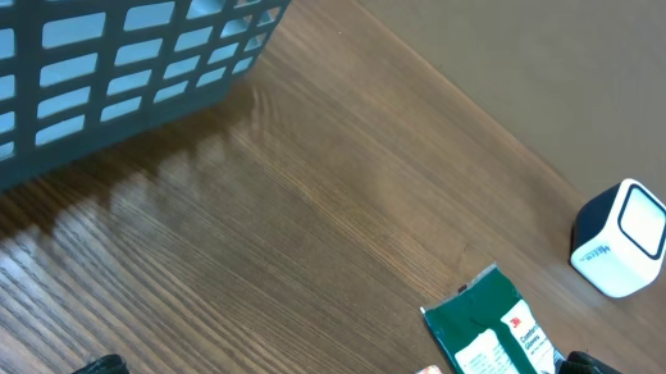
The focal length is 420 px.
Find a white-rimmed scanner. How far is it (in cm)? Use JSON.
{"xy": [623, 224], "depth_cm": 48.6}
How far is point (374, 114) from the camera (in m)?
0.468
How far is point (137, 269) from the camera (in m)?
0.251
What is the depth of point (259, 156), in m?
0.347
